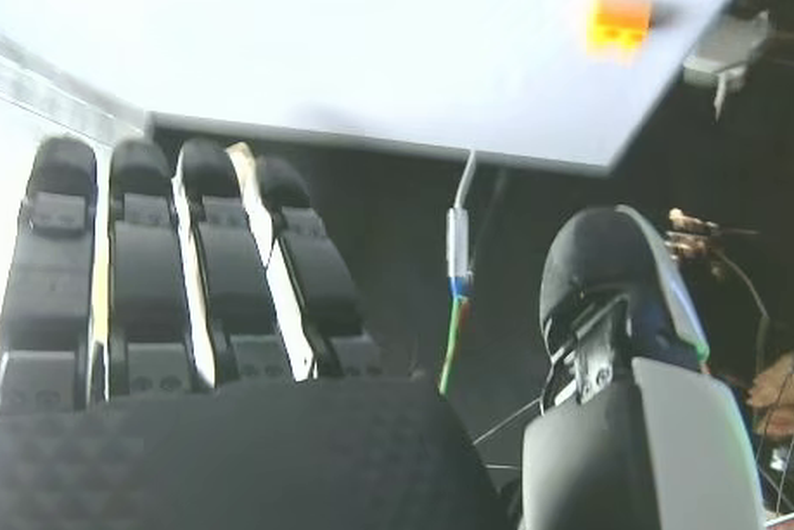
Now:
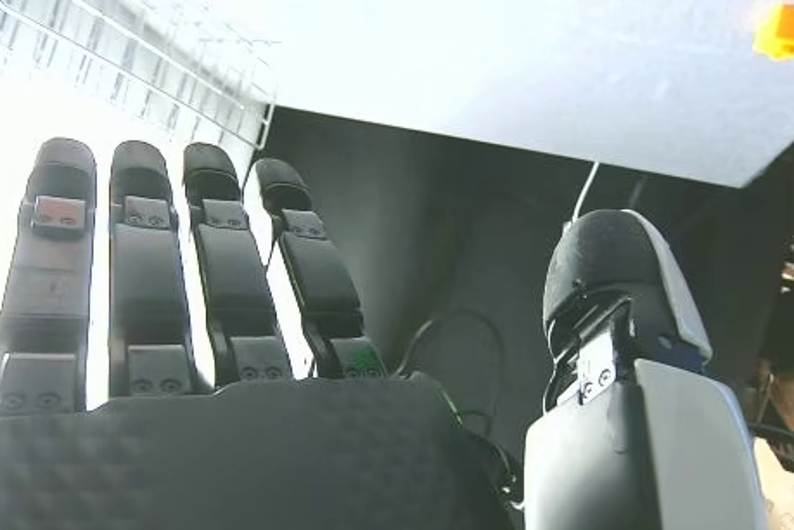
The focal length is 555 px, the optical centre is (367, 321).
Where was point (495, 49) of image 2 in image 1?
[356, 47]
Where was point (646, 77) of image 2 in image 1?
[498, 67]
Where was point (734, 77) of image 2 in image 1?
[575, 62]
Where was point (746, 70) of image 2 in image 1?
[584, 55]
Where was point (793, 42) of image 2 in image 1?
[612, 28]
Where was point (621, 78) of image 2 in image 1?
[477, 70]
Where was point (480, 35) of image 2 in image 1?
[339, 35]
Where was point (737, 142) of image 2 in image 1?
[592, 124]
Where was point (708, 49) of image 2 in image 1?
[546, 38]
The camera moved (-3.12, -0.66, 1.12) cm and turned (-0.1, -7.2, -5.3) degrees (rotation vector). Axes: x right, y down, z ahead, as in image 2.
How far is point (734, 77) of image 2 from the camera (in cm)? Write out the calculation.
Match in image 1: (575, 62)
Lens distortion: too large to triangulate
Estimated depth ≈ 35.2 cm
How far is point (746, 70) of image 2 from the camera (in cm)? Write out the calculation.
Match in image 1: (584, 55)
Lens distortion: too large to triangulate
Estimated depth ≈ 34.0 cm
